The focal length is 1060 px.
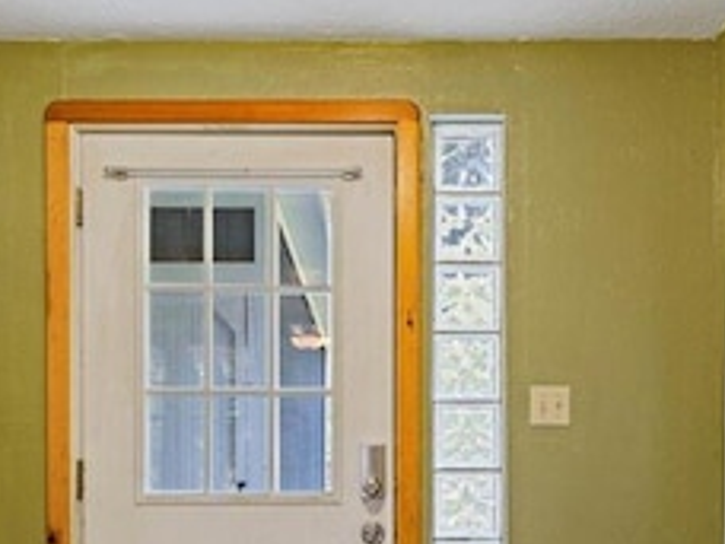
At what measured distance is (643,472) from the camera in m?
2.82

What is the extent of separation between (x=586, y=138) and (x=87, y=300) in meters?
1.44

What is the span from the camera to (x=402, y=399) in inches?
113

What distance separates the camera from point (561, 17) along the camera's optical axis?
2.80m

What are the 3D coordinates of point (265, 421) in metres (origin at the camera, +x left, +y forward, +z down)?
(0.26, 2.91, 0.42)

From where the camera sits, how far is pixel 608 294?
9.45 ft

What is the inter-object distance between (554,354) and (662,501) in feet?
1.64

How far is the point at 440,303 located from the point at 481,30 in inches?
29.1

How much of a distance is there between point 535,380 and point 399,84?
895mm

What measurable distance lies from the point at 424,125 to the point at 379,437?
865 mm

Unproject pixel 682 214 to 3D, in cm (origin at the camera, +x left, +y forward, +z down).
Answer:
(-88, 290, -15)

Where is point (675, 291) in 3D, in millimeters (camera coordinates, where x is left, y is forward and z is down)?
(-866, 2873, 55)

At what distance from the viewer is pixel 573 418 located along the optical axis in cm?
284

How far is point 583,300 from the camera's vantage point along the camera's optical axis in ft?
9.44

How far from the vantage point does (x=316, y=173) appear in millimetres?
2977

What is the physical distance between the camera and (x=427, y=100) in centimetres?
297

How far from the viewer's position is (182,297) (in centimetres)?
297

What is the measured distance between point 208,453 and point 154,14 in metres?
1.16
